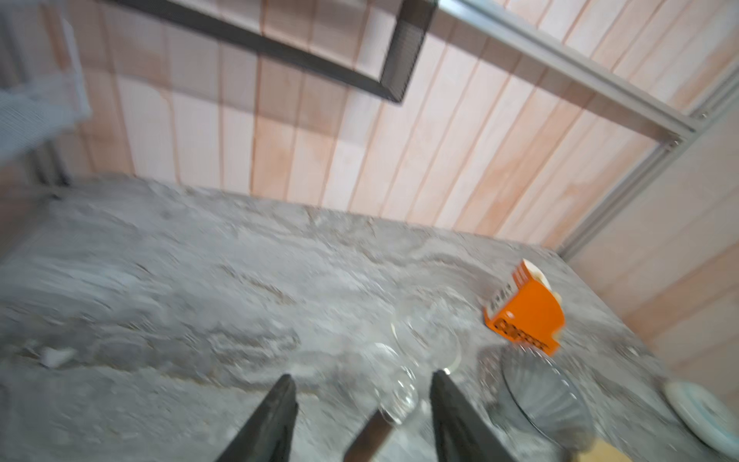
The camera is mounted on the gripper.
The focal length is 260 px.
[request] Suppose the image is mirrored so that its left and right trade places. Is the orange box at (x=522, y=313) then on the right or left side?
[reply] left
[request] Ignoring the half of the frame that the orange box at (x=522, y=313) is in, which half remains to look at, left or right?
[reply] left
